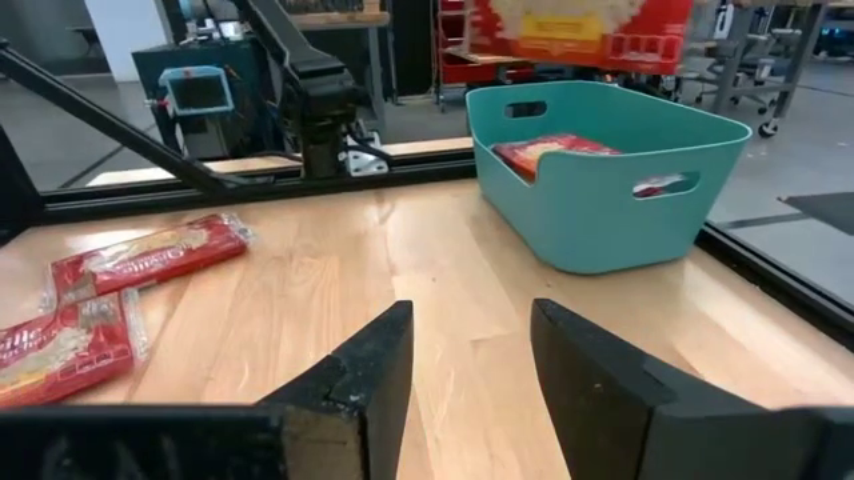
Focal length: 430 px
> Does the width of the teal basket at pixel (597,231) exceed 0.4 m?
No
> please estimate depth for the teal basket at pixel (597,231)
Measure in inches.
14.0 in
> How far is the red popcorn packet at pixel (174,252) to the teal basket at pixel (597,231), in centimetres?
39.8 cm
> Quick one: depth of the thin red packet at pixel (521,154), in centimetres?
46.2 cm
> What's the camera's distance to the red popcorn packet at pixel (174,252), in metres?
0.424 m
